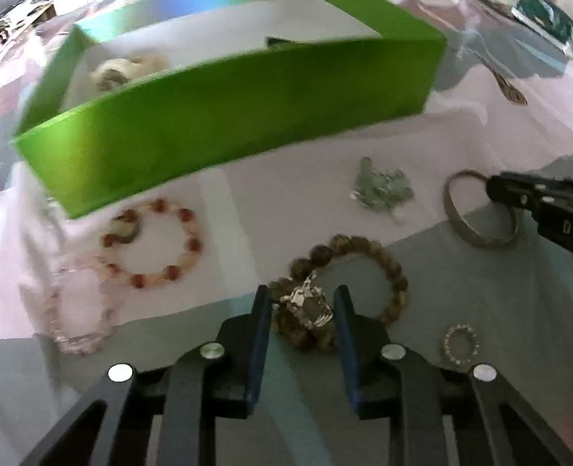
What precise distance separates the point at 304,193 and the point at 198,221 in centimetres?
6.4

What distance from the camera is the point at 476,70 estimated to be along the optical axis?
242mm

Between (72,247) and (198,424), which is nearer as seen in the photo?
(198,424)

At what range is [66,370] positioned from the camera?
0.395 ft

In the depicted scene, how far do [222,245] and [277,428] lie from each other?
9.7 centimetres

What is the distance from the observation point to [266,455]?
0.355ft

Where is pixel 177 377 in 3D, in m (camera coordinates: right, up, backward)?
(-0.028, -0.037, -0.068)

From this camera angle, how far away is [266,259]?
159mm

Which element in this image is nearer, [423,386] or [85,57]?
[423,386]

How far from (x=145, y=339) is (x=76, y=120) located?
113 millimetres

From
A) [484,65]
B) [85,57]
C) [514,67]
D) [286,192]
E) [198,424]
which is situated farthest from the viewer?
[514,67]

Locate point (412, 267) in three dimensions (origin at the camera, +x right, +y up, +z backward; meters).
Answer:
(0.068, -0.019, -0.156)

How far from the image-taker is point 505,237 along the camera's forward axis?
162 mm

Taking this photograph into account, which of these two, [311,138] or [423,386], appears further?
[311,138]

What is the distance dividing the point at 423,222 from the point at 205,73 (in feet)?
0.479

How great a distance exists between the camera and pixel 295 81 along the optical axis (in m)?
0.154

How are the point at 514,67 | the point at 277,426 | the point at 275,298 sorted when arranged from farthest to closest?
the point at 514,67
the point at 275,298
the point at 277,426

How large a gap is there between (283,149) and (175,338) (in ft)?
0.425

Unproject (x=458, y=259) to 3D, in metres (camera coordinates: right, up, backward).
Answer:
(0.099, -0.016, -0.157)

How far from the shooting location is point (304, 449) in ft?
0.361

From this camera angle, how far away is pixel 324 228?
168 millimetres

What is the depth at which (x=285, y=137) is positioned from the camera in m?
0.187

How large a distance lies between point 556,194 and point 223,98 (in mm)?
179
